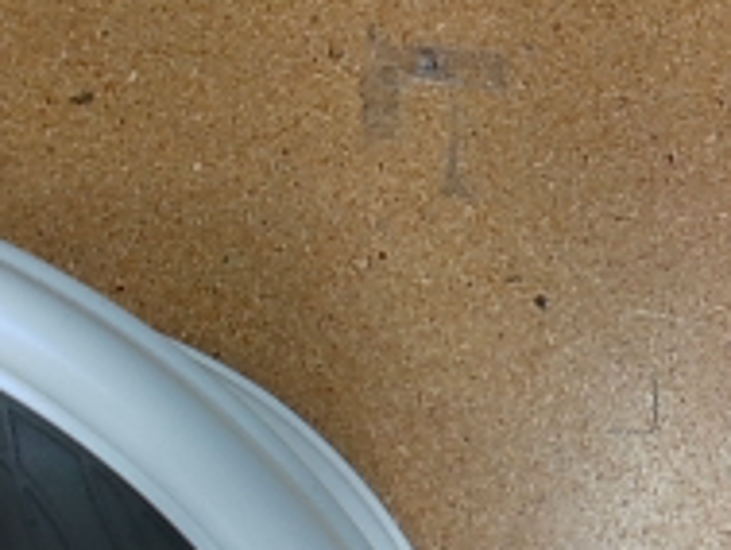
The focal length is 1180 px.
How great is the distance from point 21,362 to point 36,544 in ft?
0.086

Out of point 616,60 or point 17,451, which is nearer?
point 17,451

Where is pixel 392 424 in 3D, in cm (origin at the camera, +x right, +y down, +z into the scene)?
(0.8, 4.4, 34.6)

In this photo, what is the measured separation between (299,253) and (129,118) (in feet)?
0.215

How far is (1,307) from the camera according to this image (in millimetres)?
167

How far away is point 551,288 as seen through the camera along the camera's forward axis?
0.350 m

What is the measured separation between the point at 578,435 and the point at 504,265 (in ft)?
0.180

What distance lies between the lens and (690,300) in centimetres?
34.8

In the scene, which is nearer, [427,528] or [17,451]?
[17,451]

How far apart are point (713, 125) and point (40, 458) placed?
9.82 inches

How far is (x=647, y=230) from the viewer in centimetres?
35.2

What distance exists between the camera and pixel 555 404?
345 millimetres

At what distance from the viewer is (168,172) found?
36.0cm

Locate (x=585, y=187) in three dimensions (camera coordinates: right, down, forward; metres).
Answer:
(0.067, -0.026, 0.355)

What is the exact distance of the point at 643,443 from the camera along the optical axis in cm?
34.2

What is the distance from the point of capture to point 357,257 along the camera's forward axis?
354 millimetres

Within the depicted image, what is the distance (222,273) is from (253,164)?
34 mm

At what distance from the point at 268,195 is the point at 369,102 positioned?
0.136 feet

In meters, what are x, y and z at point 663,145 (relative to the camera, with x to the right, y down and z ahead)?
(0.090, -0.039, 0.356)

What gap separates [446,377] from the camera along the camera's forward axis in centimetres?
34.7
